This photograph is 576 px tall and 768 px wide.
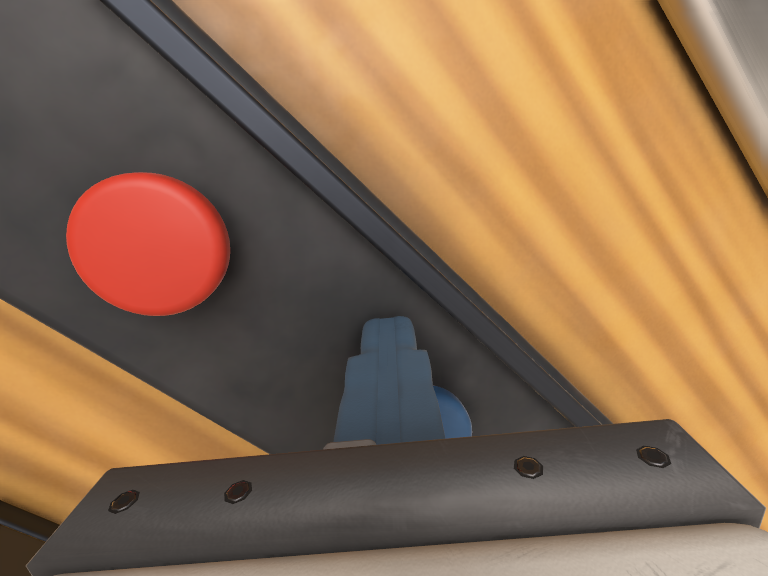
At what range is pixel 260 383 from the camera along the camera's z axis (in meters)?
0.160

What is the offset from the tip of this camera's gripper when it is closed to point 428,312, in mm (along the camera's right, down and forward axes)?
(17, -11, 2)

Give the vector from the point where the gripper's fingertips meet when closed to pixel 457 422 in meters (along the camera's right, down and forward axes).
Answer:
(0.027, 0.032, -0.010)

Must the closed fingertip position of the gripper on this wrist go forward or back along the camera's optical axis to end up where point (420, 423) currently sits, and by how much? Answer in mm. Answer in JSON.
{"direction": "back", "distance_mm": 67}

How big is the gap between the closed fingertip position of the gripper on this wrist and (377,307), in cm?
1.5

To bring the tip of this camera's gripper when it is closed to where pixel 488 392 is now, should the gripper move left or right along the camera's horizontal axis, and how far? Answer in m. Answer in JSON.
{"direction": "right", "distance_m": 0.048}

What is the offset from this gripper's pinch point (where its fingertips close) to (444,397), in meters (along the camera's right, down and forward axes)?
(0.021, 0.022, -0.013)

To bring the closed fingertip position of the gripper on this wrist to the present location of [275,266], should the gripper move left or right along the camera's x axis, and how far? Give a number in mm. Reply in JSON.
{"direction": "left", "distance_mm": 44}

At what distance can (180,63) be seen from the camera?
116mm

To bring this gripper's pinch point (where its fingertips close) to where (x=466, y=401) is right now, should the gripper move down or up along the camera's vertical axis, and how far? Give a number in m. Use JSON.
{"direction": "down", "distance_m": 0.033}

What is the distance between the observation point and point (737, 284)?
228 millimetres

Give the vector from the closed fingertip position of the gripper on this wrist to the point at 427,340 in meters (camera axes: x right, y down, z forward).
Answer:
(0.017, 0.002, 0.006)

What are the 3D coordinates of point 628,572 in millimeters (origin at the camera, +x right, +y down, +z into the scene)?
(30, 35, 47)

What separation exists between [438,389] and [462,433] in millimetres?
21

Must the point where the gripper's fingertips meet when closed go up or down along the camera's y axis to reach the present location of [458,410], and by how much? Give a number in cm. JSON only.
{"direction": "down", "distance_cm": 2.7}

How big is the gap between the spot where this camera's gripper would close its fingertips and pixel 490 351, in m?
0.049

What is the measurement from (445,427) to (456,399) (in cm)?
1.2

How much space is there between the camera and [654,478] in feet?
0.197

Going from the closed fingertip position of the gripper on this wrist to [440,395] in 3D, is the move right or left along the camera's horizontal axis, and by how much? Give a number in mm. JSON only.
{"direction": "right", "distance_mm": 20}
